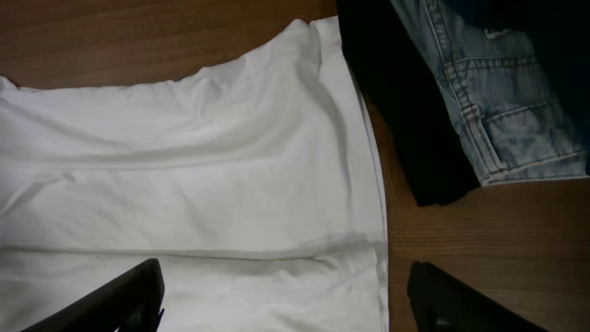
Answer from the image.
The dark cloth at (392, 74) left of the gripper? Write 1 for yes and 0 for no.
0
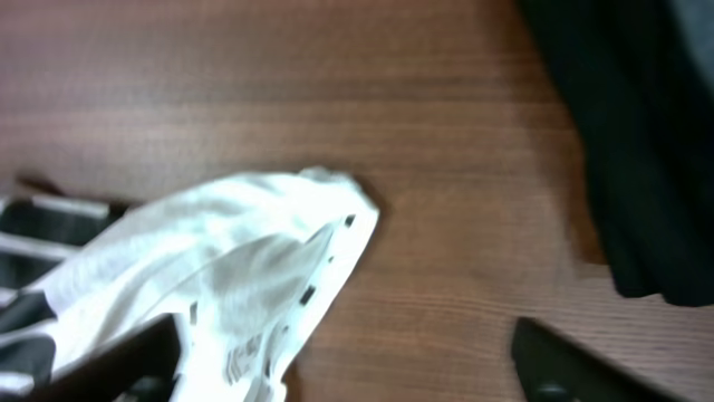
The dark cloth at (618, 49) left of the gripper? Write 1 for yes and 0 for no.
0
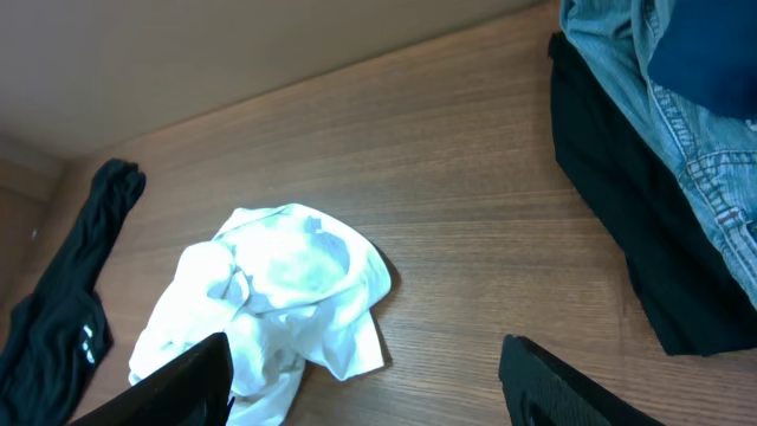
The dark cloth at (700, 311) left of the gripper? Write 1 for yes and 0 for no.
0
